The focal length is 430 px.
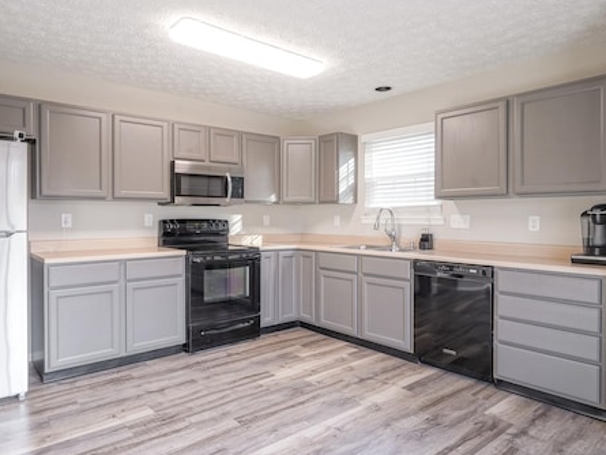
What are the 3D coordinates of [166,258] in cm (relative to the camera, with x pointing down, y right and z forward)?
(26, -118, 363)

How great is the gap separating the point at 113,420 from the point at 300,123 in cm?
409

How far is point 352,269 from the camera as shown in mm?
4083

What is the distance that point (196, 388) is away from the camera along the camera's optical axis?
300cm

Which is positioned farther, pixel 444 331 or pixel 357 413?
pixel 444 331

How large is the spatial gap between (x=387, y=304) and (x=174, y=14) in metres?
2.77

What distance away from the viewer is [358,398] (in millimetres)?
2917

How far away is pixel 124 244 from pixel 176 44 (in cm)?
193

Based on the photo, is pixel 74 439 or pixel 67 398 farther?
pixel 67 398

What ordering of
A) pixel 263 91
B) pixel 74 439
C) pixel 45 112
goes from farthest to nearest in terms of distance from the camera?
1. pixel 263 91
2. pixel 45 112
3. pixel 74 439

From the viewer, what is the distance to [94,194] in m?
3.52

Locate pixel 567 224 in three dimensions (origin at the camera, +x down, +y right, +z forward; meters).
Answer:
(-0.02, 1.96, 3.30)

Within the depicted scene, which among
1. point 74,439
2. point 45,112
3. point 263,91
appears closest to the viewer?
point 74,439

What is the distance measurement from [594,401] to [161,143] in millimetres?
3773

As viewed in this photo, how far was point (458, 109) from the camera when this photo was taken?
3.60 m

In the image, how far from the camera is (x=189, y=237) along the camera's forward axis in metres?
4.34

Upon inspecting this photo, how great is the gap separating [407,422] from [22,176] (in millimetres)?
2903

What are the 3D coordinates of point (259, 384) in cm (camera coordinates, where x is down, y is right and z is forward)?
(116, -32, 311)

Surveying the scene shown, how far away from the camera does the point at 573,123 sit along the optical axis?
2.96 m

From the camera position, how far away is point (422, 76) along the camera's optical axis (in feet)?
12.8

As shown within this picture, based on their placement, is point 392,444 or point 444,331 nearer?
point 392,444

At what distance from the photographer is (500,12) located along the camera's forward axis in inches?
107

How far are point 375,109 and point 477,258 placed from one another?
2.06 m
